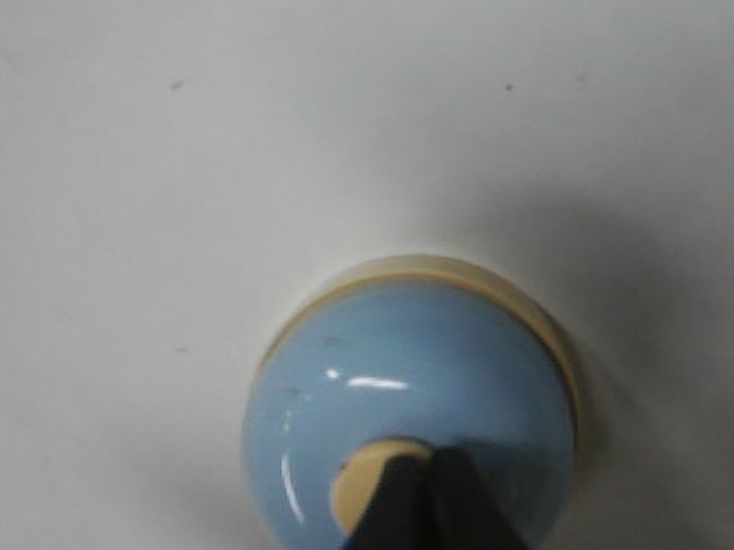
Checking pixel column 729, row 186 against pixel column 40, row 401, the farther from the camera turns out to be pixel column 40, row 401.
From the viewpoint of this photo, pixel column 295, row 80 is 6 in away.
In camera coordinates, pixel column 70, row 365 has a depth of 7 in.
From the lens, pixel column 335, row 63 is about 6 in away.
